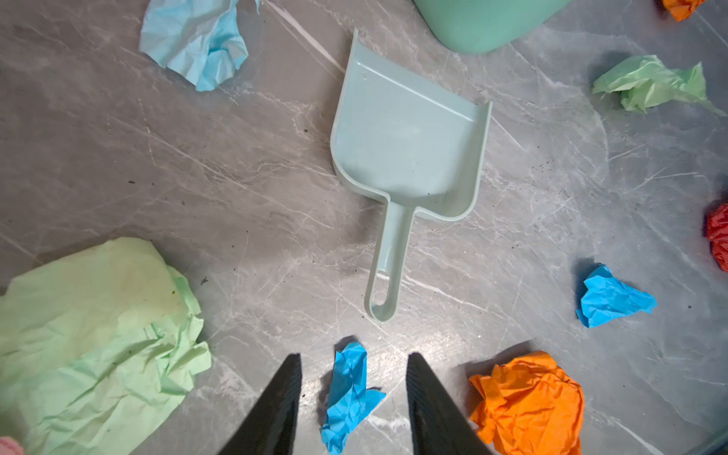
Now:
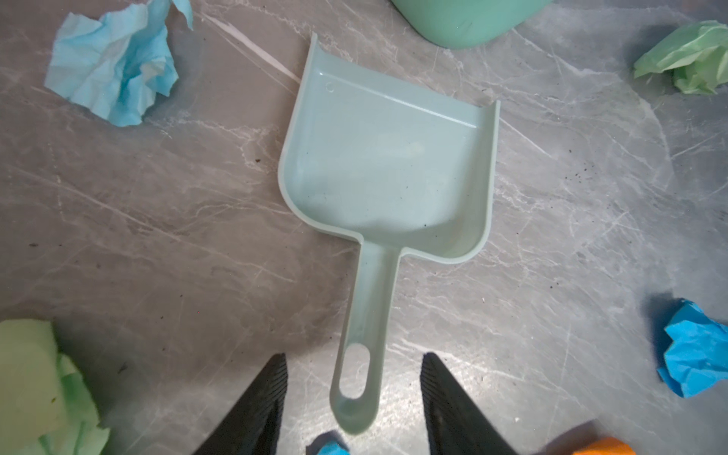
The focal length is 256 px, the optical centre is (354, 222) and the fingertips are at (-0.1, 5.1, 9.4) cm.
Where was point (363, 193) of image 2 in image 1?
[386, 164]
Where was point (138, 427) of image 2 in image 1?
[216, 323]
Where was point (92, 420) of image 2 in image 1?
[195, 311]
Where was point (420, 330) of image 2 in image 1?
[419, 270]
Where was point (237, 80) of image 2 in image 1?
[290, 61]
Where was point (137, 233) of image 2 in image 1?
[212, 180]
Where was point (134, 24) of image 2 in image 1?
[211, 3]
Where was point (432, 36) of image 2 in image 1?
[447, 41]
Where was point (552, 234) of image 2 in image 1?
[517, 209]
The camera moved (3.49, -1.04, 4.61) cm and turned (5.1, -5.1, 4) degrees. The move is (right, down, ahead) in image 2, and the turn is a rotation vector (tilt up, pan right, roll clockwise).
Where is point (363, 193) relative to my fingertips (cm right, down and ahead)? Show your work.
Same point in image 1: (386, 164)
Lens distortion: small
Corrected for the turn = (386, 164) rotated by (-5.1, 5.1, -4) degrees = (405, 184)
Disparity in x = 405 - 363 = 42 px
Pixels from centre = 405 - 354 = 51 px
Depth = (focal length · move right - pixels from centre · move ahead) / disparity = (256 · 3.49 - 51 · 4.61) / 42 = (893.44 - 235.11) / 42 = 658.33 / 42 = 15.7 cm
Right of the camera = (x - centre x) · depth / focal length = (363 - 354) · 15.7 / 256 = 0.6 cm
Down from the camera = (y - centre y) · depth / focal length = (193 - 222) · 15.7 / 256 = -1.8 cm
Offset = (right, down, depth) - fingertips = (0.6, -1.8, 15.7) - (-0.1, 5.1, 9.4) = (0.7, -6.9, 6.3) cm
Between the fingers? no
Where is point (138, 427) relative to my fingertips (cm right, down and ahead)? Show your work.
Same point in image 1: (216, 323)
Lens distortion: small
Corrected for the turn = (216, 323) rotated by (-5.1, 5.1, -4) degrees = (247, 354)
Disparity in x = 247 - 138 = 109 px
Pixels from centre = 247 - 354 = -107 px
Depth = (focal length · move right - pixels from centre · move ahead) / disparity = (256 · 3.49 - (-107) · 4.61) / 109 = (893.44 - (-493.27)) / 109 = 1386.71 / 109 = 12.7 cm
Right of the camera ≈ -10.7 cm
Down from the camera ≈ 9.5 cm
Offset = (right, down, depth) - fingertips = (-10.7, 9.5, 12.7) - (-0.1, 5.1, 9.4) = (-10.6, 4.4, 3.3) cm
Between the fingers? no
